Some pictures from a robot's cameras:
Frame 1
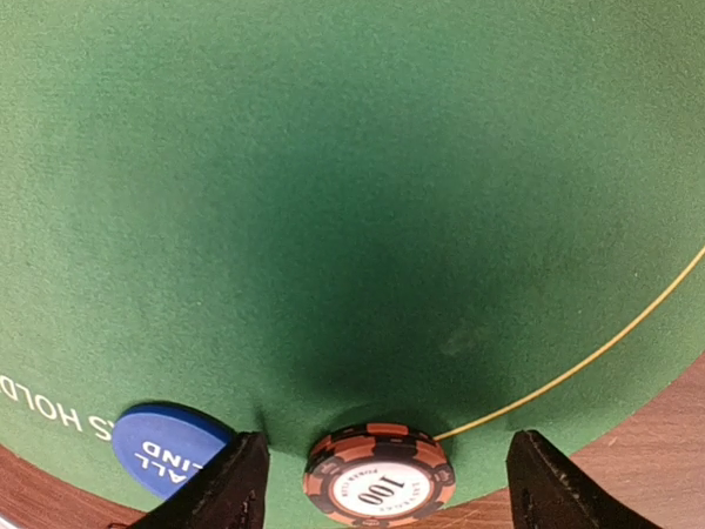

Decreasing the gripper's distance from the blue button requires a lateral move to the left.
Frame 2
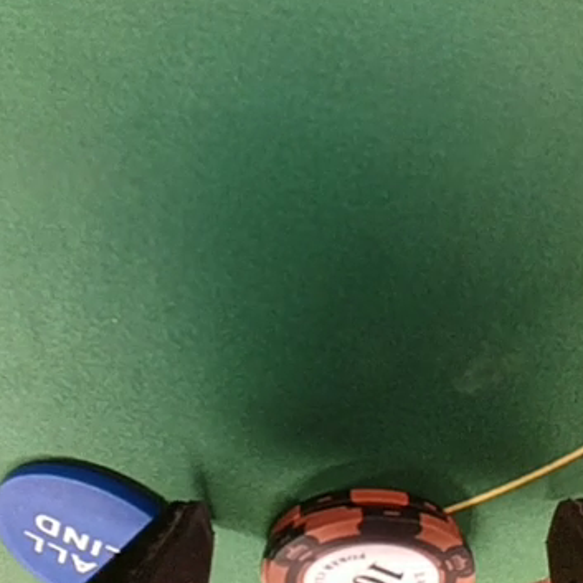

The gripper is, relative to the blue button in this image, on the right.
